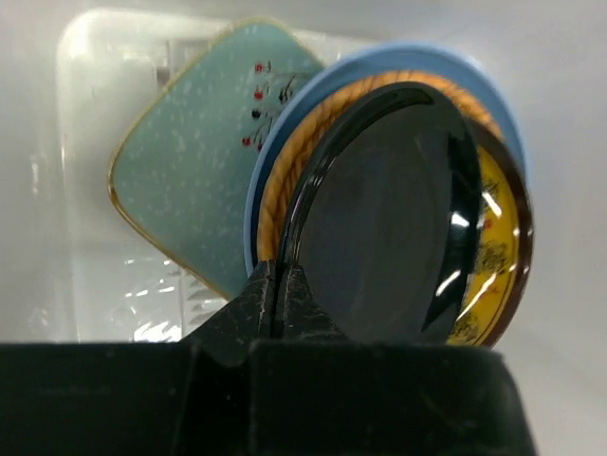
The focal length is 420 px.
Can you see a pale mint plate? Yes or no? Yes
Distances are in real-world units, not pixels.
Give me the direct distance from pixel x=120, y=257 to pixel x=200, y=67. Approximately 11.2 cm
